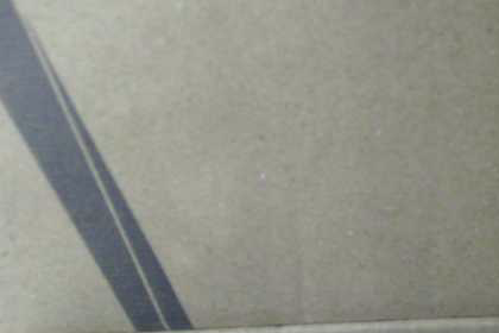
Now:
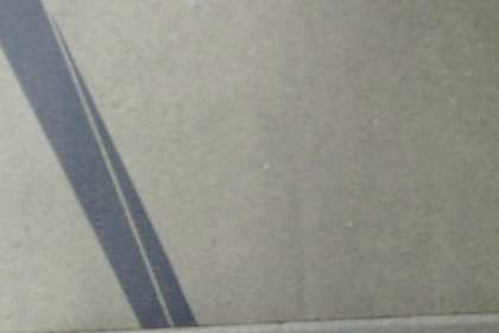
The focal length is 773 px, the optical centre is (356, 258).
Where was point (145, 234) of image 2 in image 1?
moved
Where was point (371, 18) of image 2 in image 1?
moved
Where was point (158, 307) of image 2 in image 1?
moved
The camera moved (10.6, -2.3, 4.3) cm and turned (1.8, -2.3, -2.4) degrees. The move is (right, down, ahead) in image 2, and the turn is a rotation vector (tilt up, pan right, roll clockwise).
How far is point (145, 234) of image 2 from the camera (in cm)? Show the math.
Match in image 1: it moved, so can't triangulate
Depth by eye ≈ 10.0 cm
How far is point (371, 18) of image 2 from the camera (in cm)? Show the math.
Match in image 1: it moved, so can't triangulate
Depth by eye ≈ 8.7 cm
